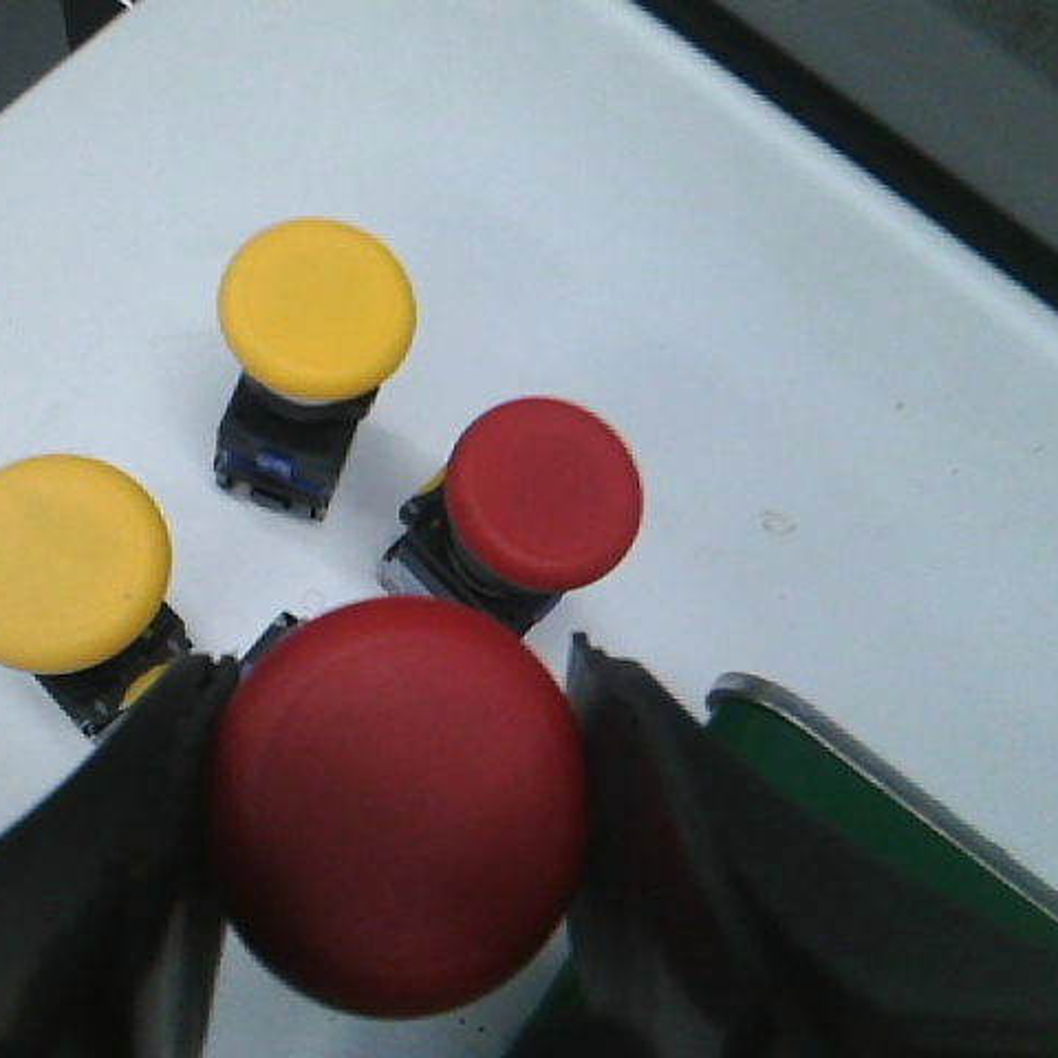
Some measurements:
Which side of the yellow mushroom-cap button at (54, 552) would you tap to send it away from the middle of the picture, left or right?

right

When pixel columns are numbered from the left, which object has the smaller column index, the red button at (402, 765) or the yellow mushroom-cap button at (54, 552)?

the yellow mushroom-cap button

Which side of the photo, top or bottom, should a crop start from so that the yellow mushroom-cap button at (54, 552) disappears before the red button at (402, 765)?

top

